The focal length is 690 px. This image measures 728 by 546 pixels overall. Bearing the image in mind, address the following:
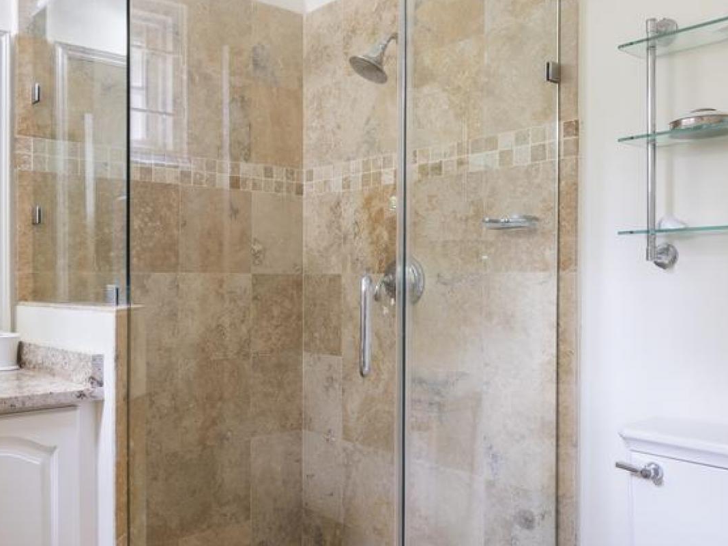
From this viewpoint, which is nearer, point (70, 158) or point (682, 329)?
point (682, 329)

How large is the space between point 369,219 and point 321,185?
0.22 m

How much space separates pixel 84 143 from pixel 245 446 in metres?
1.05

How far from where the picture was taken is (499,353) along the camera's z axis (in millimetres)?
1873

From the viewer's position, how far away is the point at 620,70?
180cm

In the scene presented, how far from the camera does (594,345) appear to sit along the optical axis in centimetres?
186

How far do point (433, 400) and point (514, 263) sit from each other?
1.36 ft

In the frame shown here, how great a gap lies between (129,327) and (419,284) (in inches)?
30.1

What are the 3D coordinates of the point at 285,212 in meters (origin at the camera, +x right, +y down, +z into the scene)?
(-0.27, -0.20, 2.32)

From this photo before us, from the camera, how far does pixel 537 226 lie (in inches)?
74.4

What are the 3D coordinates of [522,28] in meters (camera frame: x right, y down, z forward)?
(0.40, -0.64, 1.88)

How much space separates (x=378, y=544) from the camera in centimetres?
229

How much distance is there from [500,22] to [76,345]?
1.46 metres

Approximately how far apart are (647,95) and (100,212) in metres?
1.42

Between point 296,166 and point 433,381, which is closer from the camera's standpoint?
point 433,381

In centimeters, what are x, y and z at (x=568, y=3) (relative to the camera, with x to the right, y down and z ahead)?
(52, -70, 189)

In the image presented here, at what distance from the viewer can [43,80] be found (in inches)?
86.2

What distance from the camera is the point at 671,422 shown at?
1641mm

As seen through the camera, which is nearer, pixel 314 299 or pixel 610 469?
pixel 610 469

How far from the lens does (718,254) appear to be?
1647 millimetres

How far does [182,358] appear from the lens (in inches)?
75.5
